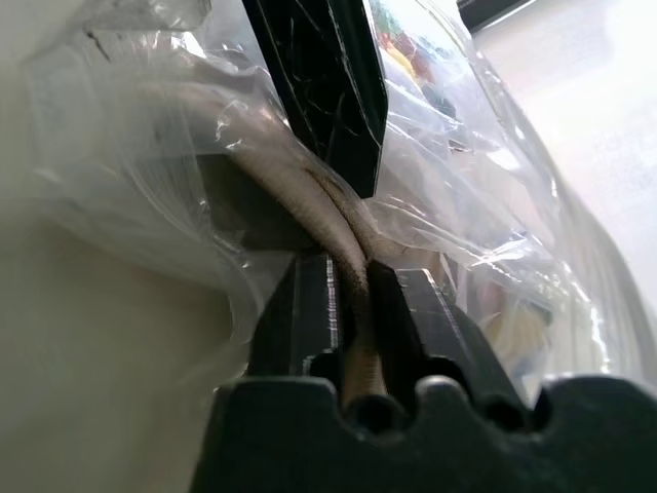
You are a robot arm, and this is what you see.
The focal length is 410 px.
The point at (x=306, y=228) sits 104 millimeters from the camera.
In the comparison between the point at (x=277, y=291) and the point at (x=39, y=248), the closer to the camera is the point at (x=277, y=291).
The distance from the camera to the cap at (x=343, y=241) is 100 millimeters.
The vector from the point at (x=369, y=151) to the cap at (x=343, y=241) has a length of 24 millimeters.
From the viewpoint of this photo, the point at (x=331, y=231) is 100 millimeters away.
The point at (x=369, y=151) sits 101 millimeters from the camera.
